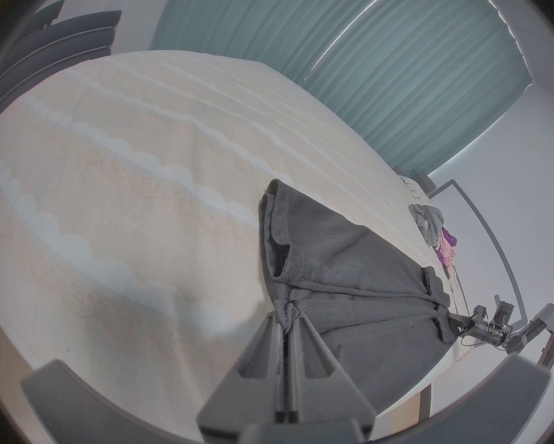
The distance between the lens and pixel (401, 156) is 58.1 inches.
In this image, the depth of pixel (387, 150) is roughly 57.7 inches.
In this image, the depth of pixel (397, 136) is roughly 52.1 inches.
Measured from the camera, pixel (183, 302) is 3.0 inches away.
